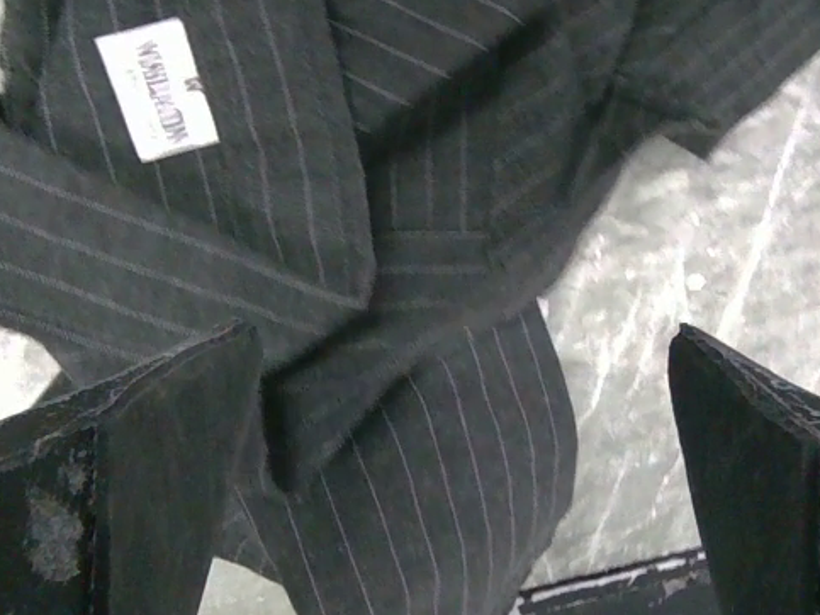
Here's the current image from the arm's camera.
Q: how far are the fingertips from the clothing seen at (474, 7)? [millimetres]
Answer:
About 103 mm
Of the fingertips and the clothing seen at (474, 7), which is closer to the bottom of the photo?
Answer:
The fingertips
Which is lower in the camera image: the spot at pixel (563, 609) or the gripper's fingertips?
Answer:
The spot at pixel (563, 609)
